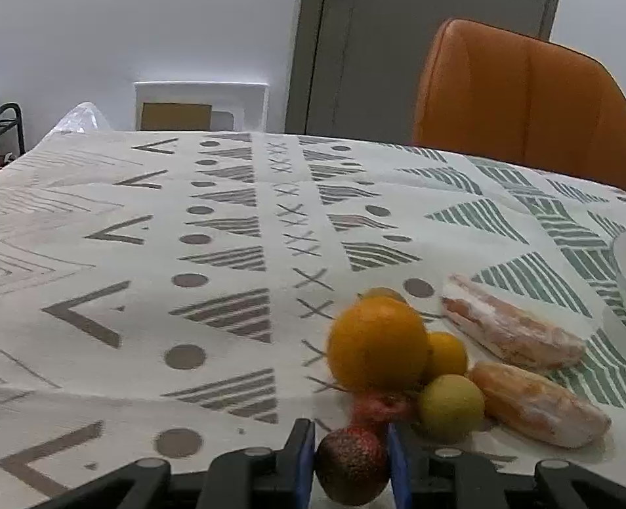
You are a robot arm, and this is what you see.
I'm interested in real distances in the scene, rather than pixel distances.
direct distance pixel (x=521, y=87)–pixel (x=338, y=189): 21.4 inches
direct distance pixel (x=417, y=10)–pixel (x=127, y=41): 38.3 inches
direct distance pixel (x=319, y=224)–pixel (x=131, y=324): 5.7 inches
